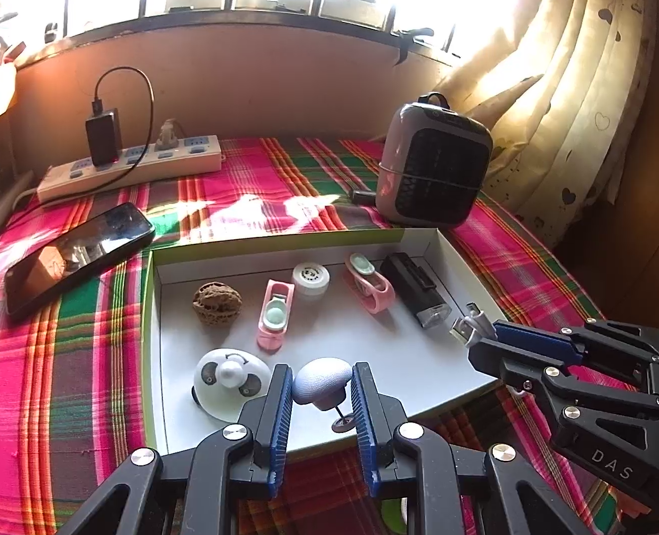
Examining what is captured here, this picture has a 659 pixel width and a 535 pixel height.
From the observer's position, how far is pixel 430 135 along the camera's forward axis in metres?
0.259

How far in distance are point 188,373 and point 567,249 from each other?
1.099 meters

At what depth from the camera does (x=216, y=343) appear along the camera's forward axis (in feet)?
0.599

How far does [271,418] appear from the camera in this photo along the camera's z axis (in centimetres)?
8.1

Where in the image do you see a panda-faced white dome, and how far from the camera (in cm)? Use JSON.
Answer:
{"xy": [231, 384], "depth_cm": 14.4}

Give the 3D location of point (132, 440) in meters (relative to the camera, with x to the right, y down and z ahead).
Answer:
(-0.110, 0.094, 0.125)

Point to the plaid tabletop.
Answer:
[47,355]

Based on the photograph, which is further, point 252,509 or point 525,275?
point 525,275

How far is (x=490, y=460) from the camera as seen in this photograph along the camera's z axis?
5.9 cm

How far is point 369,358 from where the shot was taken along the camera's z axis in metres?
0.197

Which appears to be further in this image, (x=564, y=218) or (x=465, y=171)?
(x=564, y=218)

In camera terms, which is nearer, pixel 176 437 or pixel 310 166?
pixel 176 437

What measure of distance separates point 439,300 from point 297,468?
6.08 inches

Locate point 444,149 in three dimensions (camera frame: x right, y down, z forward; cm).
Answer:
(11.1, -11.6, 27.0)

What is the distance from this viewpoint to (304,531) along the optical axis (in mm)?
112

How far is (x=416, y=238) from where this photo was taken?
26.7cm

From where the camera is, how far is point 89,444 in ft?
0.373

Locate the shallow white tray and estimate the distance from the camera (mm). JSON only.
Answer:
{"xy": [420, 384], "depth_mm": 189}

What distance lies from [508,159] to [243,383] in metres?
0.646

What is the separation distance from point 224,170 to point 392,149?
0.683ft
